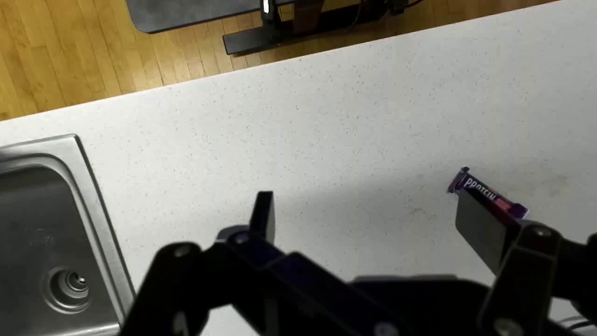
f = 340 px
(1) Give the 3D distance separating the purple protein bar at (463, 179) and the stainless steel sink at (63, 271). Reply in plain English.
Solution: Approximately 714 mm.
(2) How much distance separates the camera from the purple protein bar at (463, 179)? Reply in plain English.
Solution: It's roughly 572 mm from the lens.
